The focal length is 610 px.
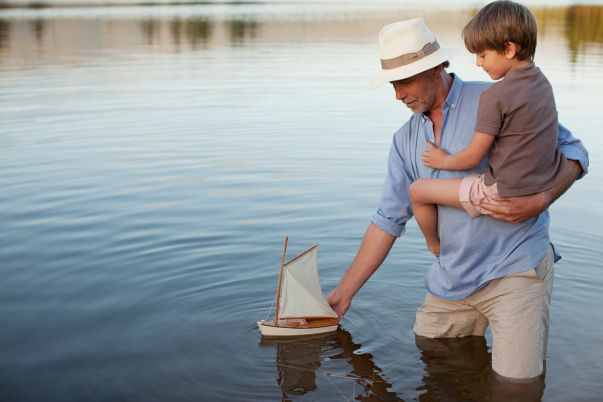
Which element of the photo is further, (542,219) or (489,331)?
(489,331)

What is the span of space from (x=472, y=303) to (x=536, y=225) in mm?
657

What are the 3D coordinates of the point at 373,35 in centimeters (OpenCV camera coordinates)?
(414, -947, 3488)

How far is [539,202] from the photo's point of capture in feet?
11.5

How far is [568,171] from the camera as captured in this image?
3.55 m

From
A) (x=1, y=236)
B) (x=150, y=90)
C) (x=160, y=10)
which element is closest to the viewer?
(x=1, y=236)

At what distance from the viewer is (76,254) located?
638cm

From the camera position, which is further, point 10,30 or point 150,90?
point 10,30

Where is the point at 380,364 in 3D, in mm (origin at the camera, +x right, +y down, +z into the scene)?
(576, 1192, 4422)

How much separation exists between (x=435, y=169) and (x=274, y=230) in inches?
136

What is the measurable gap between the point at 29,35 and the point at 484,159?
112 feet

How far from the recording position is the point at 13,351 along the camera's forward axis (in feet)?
15.1

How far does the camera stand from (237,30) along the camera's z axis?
38.9 m

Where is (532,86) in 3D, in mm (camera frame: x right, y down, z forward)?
(1273, -630, 3357)

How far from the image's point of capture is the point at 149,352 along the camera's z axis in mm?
4582

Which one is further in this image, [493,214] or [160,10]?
[160,10]

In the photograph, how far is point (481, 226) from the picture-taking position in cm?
375

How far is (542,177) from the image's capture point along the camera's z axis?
3.47 meters

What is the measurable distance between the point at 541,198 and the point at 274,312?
2.55m

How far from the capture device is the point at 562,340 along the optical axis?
472cm

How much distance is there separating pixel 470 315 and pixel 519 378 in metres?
0.65

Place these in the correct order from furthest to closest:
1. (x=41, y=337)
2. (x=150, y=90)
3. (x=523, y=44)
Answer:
(x=150, y=90) > (x=41, y=337) > (x=523, y=44)

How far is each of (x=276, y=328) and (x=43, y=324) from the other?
1998mm
